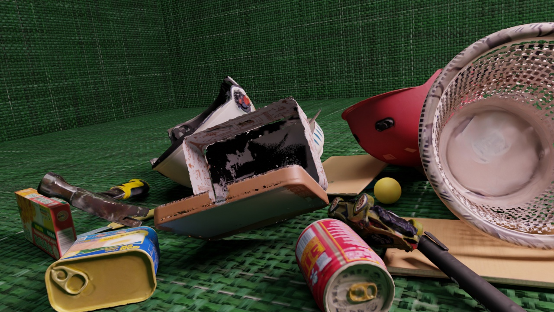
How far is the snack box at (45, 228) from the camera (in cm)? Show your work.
Opposite edges: (37, 190), (53, 257)
Actual size ≈ 9.8 cm
Apparent size = √((53 − 37)² + (257 − 190)²) = 69 px
Focal length ≈ 400 px
Distance from the camera = focal length × actual size / apparent size = 400 × 9.8 / 69 = 56.8 cm
